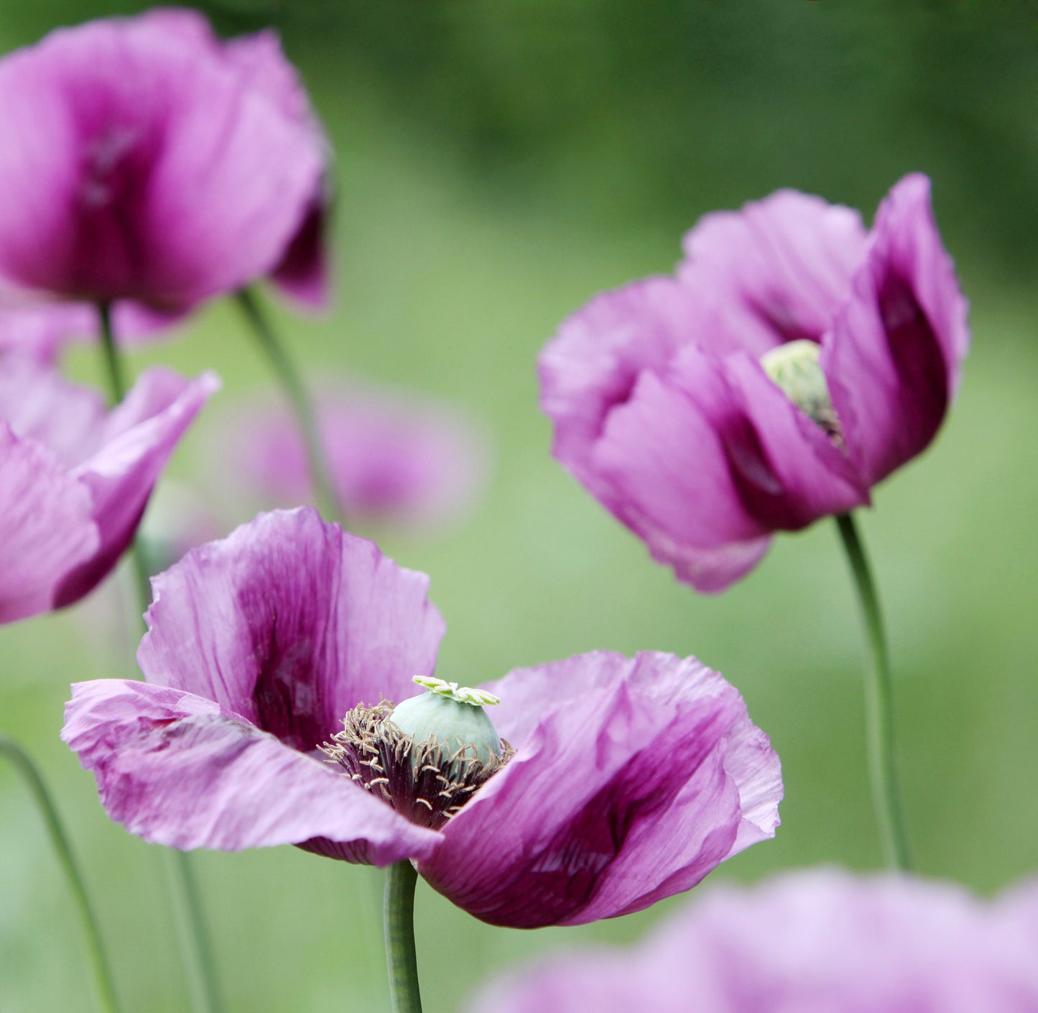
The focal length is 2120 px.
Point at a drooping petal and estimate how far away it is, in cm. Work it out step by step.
Position in the image: (220, 776)
Edges: (67, 723), (429, 851)
Apparent size = √((429 - 67)² + (851 - 723)²) = 384 px
Physical size ≈ 5.1 cm
Depth = focal length · physical size / apparent size = 2120 · 5.1 / 384 = 28.2 cm
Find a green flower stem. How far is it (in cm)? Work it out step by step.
Position in the image: (877, 704)
Edges: (846, 513), (902, 868)
Apparent size = √((902 - 846)² + (868 - 513)²) = 359 px
Physical size ≈ 6.4 cm
Depth = focal length · physical size / apparent size = 2120 · 6.4 / 359 = 37.8 cm
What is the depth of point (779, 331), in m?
0.468
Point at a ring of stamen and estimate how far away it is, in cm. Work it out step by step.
Position in the image: (410, 767)
Edges: (333, 738), (475, 790)
Apparent size = √((475 - 333)² + (790 - 738)²) = 151 px
Physical size ≈ 2.3 cm
Depth = focal length · physical size / apparent size = 2120 · 2.3 / 151 = 32.3 cm
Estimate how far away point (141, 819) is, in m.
0.280
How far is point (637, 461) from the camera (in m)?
0.403
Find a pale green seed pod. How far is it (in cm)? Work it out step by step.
Position in the image: (450, 719)
Edges: (404, 700), (501, 741)
Apparent size = √((501 - 404)² + (741 - 700)²) = 105 px
Physical size ≈ 1.5 cm
Depth = focal length · physical size / apparent size = 2120 · 1.5 / 105 = 30.3 cm
